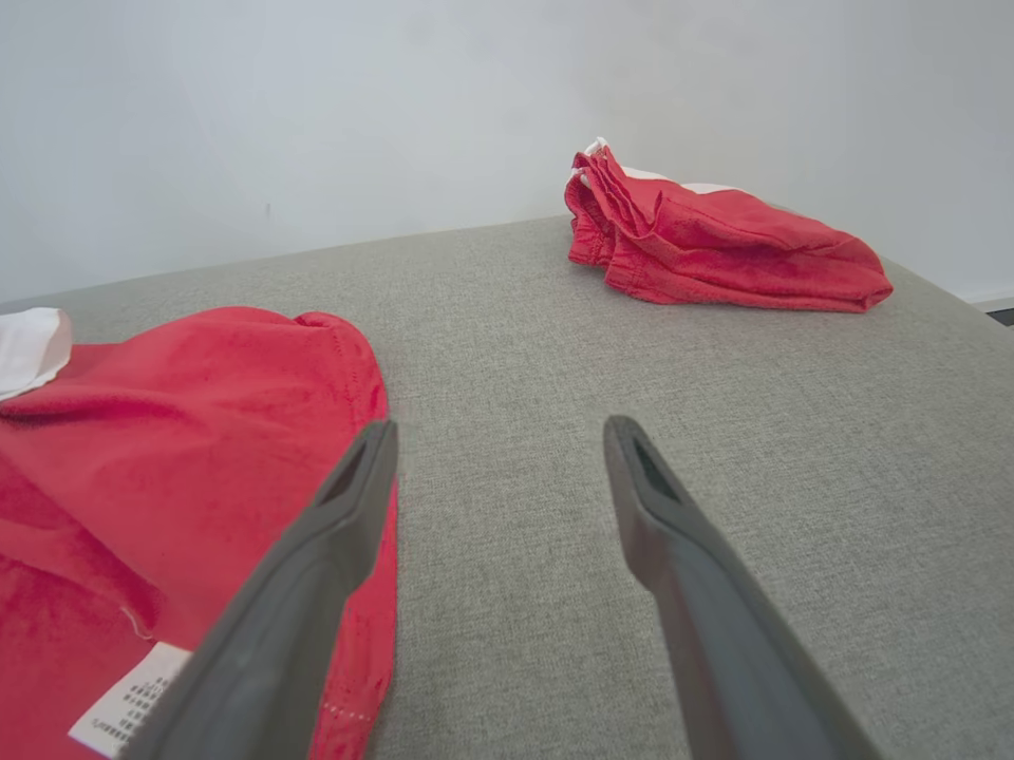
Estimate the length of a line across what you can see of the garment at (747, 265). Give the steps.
True size ≈ 19.7 cm
Endpoints: (565, 198), (867, 310)
Apparent size = √((867 − 565)² + (310 − 198)²) = 322 px
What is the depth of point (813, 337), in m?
0.267
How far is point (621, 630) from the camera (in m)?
0.160
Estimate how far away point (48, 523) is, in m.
0.166
